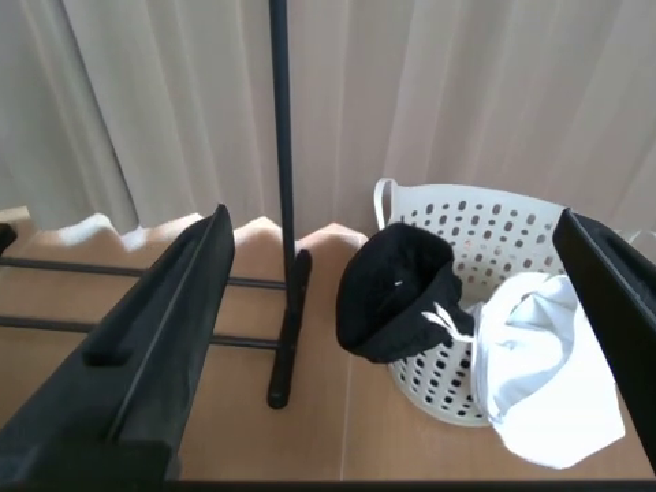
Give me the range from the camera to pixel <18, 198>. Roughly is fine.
About 122cm

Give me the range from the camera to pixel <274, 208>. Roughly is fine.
About 118cm

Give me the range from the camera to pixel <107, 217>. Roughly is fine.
About 122cm

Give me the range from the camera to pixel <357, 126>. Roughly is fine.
About 99cm

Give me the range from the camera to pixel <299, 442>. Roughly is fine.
About 83cm

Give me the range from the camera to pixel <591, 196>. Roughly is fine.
About 103cm

